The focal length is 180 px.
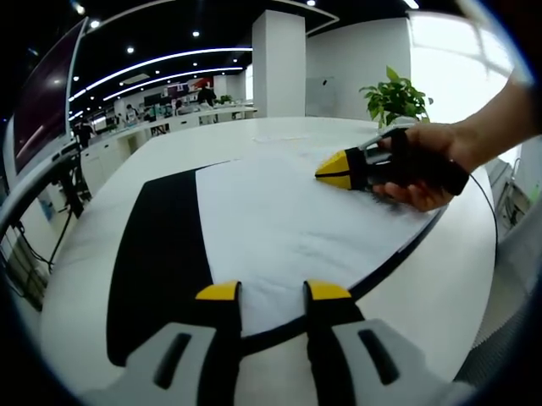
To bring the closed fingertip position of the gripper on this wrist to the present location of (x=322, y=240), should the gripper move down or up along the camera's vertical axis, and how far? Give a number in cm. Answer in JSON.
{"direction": "up", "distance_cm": 2.4}

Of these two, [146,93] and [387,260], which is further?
[146,93]

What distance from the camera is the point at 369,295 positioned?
11.0 centimetres

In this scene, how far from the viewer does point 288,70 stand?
2.311 metres

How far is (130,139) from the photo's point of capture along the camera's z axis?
6.558 ft

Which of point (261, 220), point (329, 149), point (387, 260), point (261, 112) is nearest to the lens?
point (387, 260)

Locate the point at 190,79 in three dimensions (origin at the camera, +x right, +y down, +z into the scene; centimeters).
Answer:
(-310.0, -465.2, 502.1)

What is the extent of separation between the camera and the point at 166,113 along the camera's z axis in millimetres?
4068

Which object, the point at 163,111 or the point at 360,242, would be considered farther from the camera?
the point at 163,111

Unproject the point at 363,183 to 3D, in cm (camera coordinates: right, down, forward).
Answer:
(11.7, -2.4, 20.8)

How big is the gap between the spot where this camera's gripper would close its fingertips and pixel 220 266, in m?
0.051

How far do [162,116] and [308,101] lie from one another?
164.58 inches

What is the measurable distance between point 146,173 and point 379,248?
44.0 centimetres

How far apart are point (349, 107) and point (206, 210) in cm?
317.6

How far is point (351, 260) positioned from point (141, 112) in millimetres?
6377

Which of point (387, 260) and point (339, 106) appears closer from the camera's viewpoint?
point (387, 260)

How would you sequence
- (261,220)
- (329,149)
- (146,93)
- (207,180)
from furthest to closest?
(146,93) → (329,149) → (207,180) → (261,220)

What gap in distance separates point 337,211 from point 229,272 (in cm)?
13.1

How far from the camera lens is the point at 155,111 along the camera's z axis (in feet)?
13.181

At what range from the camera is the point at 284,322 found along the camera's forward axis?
0.315 feet

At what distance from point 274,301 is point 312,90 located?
391.8 centimetres

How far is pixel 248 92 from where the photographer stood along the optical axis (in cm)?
567.6

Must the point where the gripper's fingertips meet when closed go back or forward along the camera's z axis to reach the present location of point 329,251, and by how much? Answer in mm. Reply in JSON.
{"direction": "forward", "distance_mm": 29}

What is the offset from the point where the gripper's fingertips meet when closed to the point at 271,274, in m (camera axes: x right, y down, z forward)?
(-0.005, -0.003, 0.014)

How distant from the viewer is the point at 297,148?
0.377 metres

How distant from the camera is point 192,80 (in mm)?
5072

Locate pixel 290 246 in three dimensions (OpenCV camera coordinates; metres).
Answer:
(0.015, 0.039, 0.153)
